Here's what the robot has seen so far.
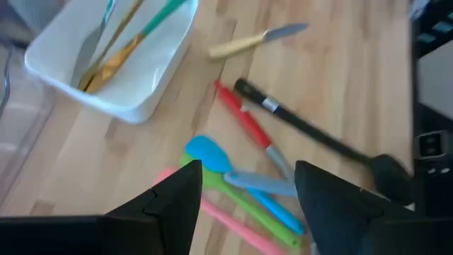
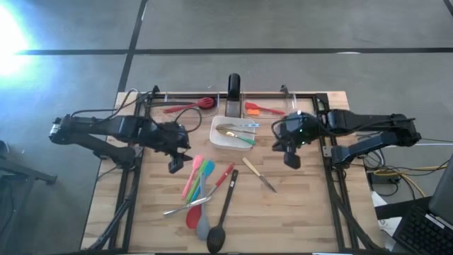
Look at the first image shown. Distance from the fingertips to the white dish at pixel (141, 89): 27.9 cm.
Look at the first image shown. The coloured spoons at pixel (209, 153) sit 22.3 cm from the gripper's fingertips.
